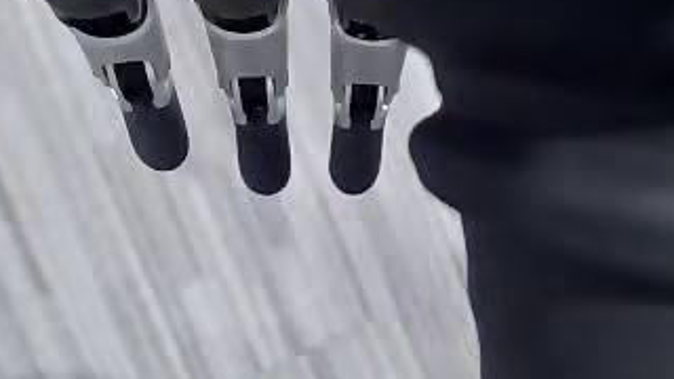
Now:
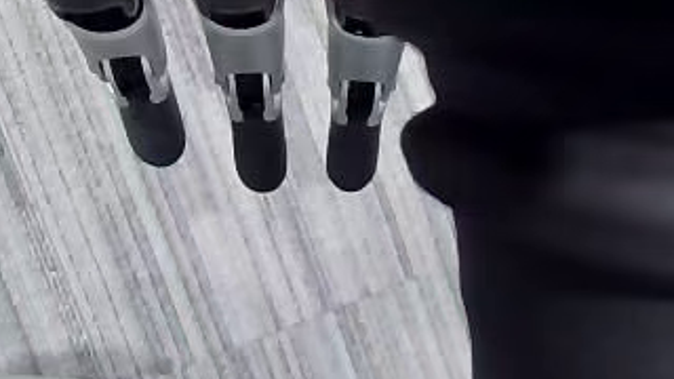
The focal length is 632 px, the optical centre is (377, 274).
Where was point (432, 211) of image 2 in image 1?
[389, 261]
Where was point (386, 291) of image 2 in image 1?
[350, 333]
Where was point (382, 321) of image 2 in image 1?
[347, 360]
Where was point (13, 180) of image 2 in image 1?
[35, 268]
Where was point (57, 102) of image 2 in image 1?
[67, 199]
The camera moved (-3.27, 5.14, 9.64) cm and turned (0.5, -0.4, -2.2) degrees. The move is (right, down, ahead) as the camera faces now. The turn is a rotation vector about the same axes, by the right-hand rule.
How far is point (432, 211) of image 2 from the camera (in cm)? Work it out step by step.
In image 1: (389, 261)
Lens distortion: small
Without the rotation = (389, 261) rotated by (-0.5, 0.4, 2.2) degrees = (394, 267)
Parallax in y = 267 − 211 = 56 px
Pixels from centre = 267 − 274 = -7 px
Depth = (focal length × move down − pixels from centre × move ahead) / parallax = (632 × 5.14 − (-7) × 9.64) / 56 = (3248.48 − (-67.48)) / 56 = 3315.96 / 56 = 59.2 cm
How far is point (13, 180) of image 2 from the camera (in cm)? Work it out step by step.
In image 1: (35, 268)
Lens distortion: small
Without the rotation = (35, 268) rotated by (-0.5, 0.4, 2.2) degrees = (41, 261)
Parallax in y = 261 − 180 = 81 px
Pixels from centre = 261 − 274 = -13 px
Depth = (focal length × move down − pixels from centre × move ahead) / parallax = (632 × 5.14 − (-13) × 9.64) / 81 = (3248.48 − (-125.32)) / 81 = 3373.8 / 81 = 41.7 cm
